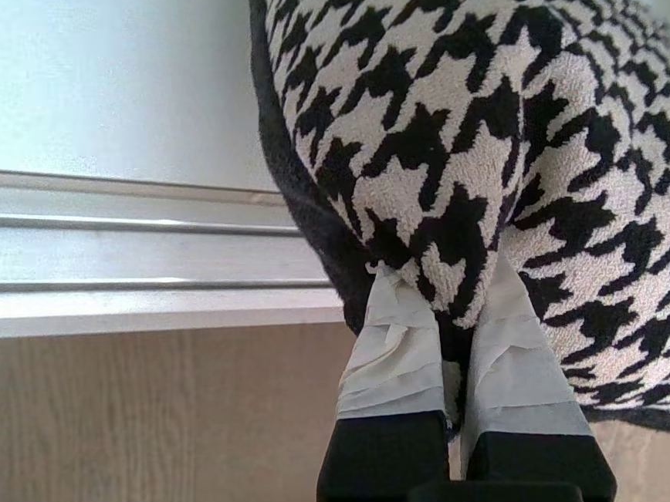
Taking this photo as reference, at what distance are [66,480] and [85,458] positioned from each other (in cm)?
2.0

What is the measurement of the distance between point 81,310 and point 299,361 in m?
0.197

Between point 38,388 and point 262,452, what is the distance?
19.0 centimetres

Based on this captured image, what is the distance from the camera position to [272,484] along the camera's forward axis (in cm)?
47.9

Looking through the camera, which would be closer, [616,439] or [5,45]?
[5,45]

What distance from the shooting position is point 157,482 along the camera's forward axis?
441 mm

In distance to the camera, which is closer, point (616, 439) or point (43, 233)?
point (43, 233)

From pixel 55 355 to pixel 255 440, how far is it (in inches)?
7.12

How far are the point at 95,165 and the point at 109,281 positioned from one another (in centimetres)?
8.1

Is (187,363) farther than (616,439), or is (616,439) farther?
(616,439)

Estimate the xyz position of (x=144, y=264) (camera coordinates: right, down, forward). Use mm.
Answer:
(-136, 10, 382)

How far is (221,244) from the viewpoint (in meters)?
0.401

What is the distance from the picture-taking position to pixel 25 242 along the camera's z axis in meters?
0.354

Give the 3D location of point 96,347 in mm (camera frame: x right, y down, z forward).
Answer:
(-190, 78, 427)

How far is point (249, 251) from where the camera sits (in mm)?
410

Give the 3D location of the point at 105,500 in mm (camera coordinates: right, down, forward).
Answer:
(-186, 204, 426)

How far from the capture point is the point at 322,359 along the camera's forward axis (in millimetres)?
499

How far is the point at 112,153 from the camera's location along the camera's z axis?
1.209 ft

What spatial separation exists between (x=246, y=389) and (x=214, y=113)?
0.242 metres

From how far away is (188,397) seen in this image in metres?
0.452

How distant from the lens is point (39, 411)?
0.410 m
